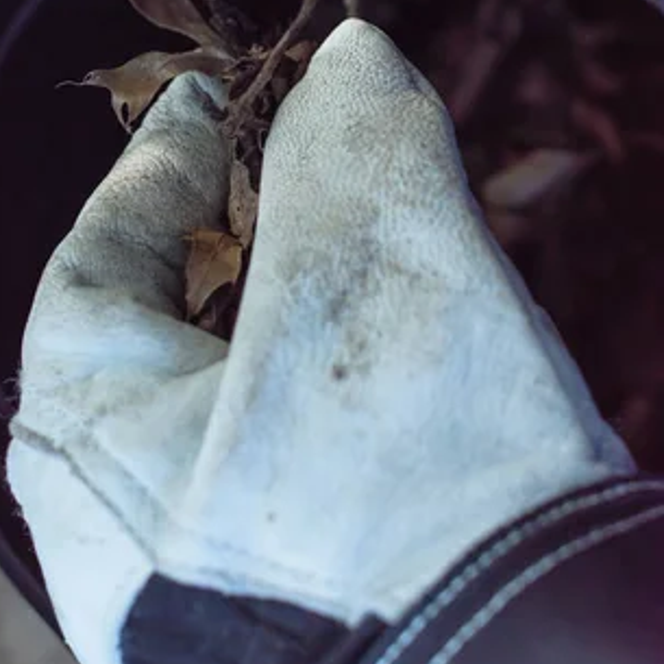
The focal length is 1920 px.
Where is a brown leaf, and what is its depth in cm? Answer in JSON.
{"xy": [151, 79], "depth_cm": 47.5}
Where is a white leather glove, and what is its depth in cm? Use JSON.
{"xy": [303, 382], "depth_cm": 39.1}
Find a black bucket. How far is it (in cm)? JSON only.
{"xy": [66, 20], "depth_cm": 51.0}
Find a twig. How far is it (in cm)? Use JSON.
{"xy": [286, 42], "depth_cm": 46.4}
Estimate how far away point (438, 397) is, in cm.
38.7
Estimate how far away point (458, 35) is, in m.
0.58
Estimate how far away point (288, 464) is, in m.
0.39
